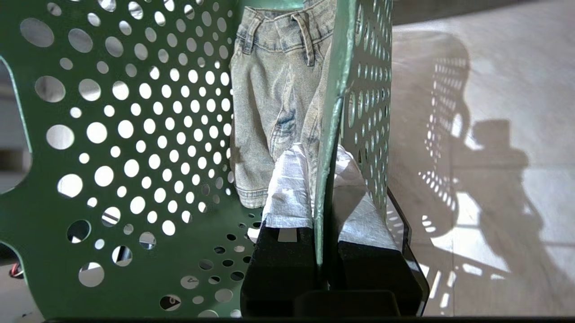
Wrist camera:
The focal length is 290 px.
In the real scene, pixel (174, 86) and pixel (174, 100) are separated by 0.011 m, point to point.
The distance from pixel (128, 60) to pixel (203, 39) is 0.063 m.
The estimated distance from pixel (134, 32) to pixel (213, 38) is 0.073 m.
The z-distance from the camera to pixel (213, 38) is 0.249 m.
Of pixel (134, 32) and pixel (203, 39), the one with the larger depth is pixel (203, 39).
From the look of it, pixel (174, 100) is 0.217 m from the camera.
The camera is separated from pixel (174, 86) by 0.217 m.
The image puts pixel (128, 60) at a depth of 0.196 m.
